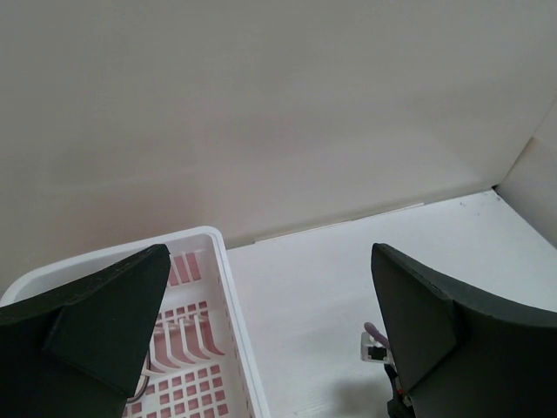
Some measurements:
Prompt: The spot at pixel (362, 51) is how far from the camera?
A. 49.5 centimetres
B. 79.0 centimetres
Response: A. 49.5 centimetres

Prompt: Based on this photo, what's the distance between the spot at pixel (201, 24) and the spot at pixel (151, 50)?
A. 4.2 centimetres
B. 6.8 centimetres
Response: B. 6.8 centimetres

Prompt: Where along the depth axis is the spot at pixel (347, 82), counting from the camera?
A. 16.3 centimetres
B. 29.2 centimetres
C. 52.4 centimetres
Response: C. 52.4 centimetres

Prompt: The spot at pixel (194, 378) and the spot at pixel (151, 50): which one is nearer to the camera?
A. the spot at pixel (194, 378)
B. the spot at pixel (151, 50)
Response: B. the spot at pixel (151, 50)

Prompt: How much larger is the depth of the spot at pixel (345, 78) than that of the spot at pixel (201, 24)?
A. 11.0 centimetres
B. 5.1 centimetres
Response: A. 11.0 centimetres

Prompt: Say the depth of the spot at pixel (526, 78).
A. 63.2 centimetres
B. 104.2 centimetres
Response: A. 63.2 centimetres

